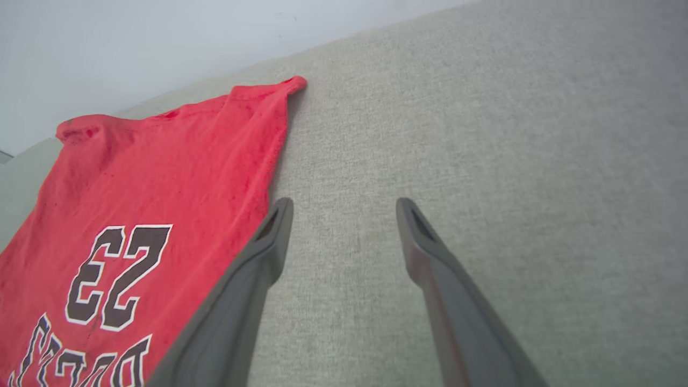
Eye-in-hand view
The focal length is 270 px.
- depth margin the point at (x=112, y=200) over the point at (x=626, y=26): 7 cm
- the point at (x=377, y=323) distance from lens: 14 cm
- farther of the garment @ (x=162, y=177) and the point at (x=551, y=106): the garment @ (x=162, y=177)
